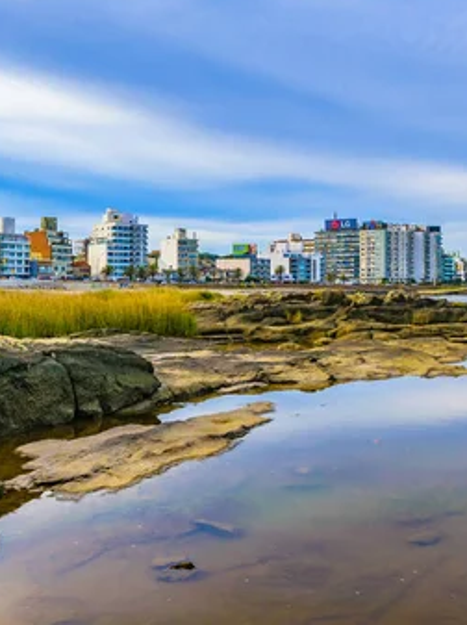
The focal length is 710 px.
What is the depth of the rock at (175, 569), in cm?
557.0
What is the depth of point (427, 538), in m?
6.176
